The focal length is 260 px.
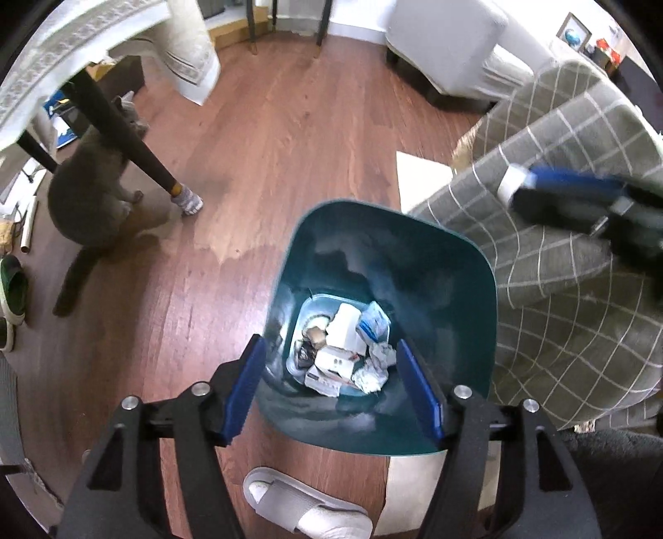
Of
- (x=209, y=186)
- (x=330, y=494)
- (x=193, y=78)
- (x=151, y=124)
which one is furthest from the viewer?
(x=151, y=124)

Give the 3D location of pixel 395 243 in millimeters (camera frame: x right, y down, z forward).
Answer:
(79, -37, 292)

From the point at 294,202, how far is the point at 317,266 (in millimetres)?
240

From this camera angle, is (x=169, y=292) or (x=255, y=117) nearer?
(x=169, y=292)

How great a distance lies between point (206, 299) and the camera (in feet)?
1.51

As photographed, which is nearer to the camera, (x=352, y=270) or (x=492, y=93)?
(x=352, y=270)

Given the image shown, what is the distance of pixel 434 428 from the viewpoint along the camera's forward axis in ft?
0.21

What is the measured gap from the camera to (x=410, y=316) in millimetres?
434

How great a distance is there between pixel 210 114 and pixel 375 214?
28.66 inches

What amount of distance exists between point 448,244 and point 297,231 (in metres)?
0.17

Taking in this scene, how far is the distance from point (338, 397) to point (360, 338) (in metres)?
0.12

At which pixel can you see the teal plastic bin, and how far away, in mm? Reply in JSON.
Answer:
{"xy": [468, 265], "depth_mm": 266}

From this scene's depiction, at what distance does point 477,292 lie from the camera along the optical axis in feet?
0.84

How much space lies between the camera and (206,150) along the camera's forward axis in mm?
579

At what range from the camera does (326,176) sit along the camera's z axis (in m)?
0.59

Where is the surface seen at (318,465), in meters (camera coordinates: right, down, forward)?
(-0.020, 0.364, 0.386)

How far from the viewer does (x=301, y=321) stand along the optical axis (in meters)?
0.47

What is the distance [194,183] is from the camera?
0.54m
